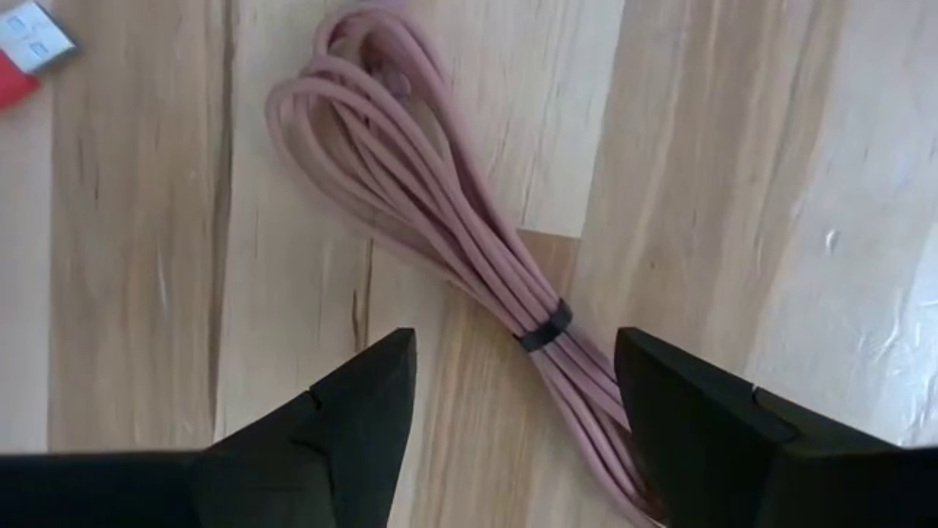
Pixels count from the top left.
Which way must you shift to be aligned with the red connector at 30,53: left or right? Reply in plain English.
Hmm, left.
Would a 0.9 centimetres advance of the TCP along its approach vector fall short of the red connector at 30,53? Yes or no?
Yes.
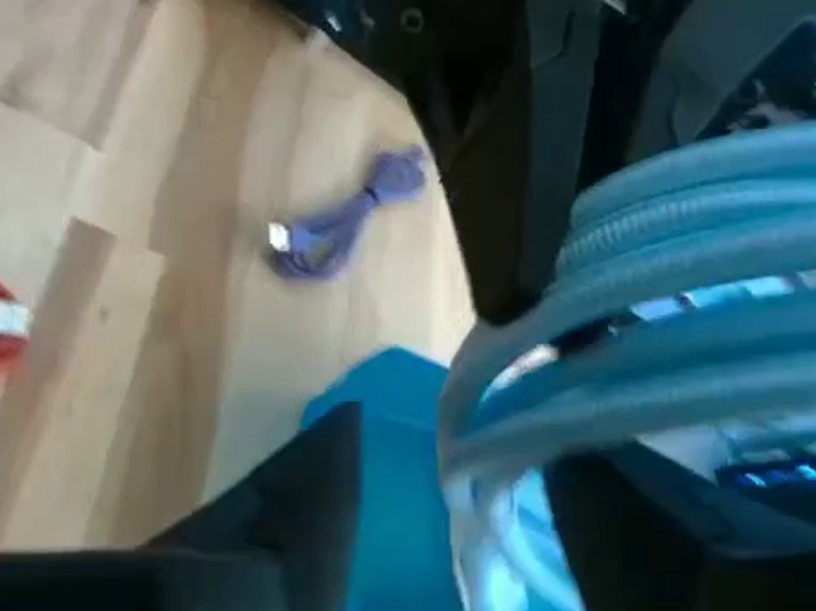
Which way must you shift to be aligned with the teal bin at 384,404: left or right? Reply in plain English.
Hmm, left.
Would a 6.8 centimetres advance of the TCP along its approach vector fall short of the teal bin at 384,404? Yes or no?
Yes.
